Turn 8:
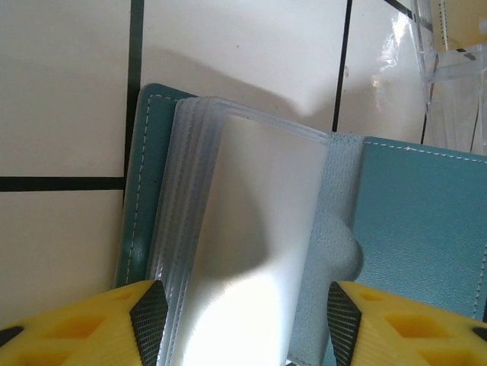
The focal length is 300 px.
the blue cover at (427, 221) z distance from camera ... 10.4 cm
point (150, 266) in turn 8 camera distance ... 9.4 cm
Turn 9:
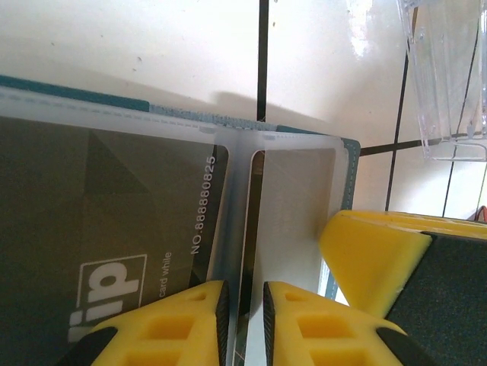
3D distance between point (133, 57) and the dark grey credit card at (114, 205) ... 3.6 cm
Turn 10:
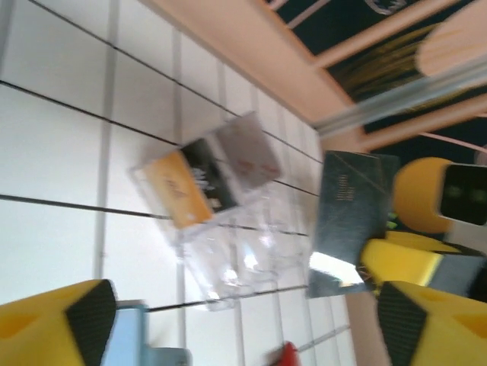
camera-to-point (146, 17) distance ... 41.6 cm
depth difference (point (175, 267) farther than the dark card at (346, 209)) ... 17.7 cm
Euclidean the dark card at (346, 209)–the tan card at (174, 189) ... 21.7 cm
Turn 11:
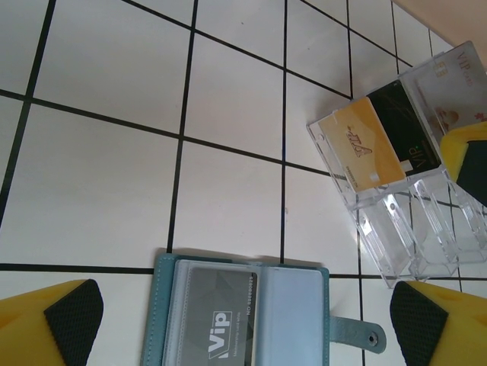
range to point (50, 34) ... 19.8 cm
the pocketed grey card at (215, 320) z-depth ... 20.7 cm
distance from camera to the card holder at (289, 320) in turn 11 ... 24.0 cm
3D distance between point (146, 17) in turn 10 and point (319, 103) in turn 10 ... 49.5 cm
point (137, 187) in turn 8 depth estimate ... 9.3 cm
